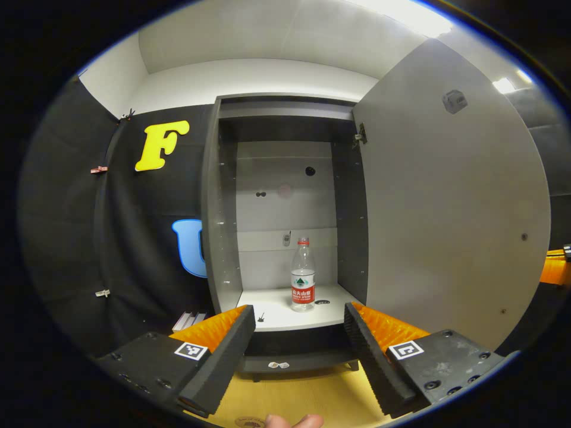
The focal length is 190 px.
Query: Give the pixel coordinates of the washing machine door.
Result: Not in the image
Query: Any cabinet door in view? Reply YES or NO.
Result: YES
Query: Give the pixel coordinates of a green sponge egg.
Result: Not in view
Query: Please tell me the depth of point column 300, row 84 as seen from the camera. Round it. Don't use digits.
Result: Ninety-four centimetres
